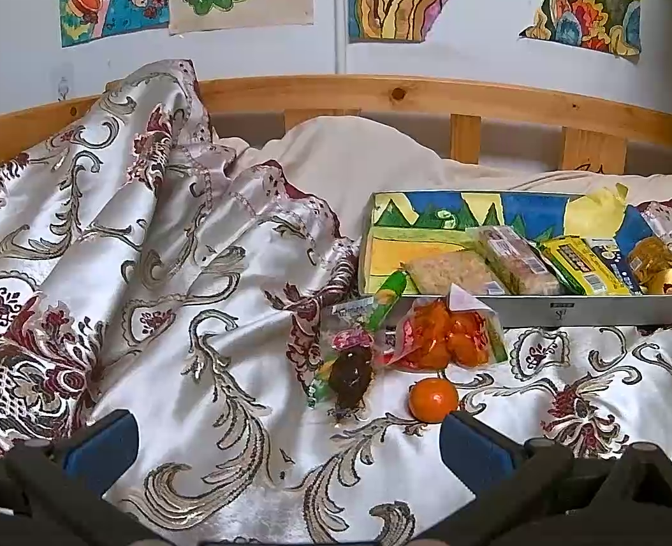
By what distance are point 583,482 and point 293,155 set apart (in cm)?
57.5

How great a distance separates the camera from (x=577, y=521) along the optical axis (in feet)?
0.194

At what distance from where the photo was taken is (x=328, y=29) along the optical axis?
2.345 ft

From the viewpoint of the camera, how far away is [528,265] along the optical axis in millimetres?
438

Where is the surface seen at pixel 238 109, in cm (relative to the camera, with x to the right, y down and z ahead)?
(-15.4, -26.6, 72.4)

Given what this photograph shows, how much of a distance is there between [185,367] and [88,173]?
0.280 m

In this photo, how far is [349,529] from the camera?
0.219 m

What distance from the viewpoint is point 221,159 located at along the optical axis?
581mm

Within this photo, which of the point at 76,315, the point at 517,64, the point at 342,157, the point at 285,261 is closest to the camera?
the point at 76,315

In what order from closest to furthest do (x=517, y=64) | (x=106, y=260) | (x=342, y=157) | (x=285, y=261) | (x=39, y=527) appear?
(x=39, y=527)
(x=106, y=260)
(x=285, y=261)
(x=342, y=157)
(x=517, y=64)

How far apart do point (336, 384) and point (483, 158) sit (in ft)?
1.782

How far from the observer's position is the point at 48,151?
1.505ft

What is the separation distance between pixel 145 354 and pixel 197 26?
67.2 cm

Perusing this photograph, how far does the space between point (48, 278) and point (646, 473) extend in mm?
348

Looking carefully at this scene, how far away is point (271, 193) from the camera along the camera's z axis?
1.836 ft

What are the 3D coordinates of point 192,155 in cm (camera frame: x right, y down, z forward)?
(-18.2, -15.4, 57.6)

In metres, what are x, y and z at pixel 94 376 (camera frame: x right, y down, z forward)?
(-0.162, 0.069, 0.282)

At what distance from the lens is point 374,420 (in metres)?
0.295

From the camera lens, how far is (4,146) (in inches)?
17.35

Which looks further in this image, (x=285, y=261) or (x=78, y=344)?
(x=285, y=261)

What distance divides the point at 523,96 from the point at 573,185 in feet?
0.521

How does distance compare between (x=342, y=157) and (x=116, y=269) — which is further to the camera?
(x=342, y=157)

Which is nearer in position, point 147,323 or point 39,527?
point 39,527
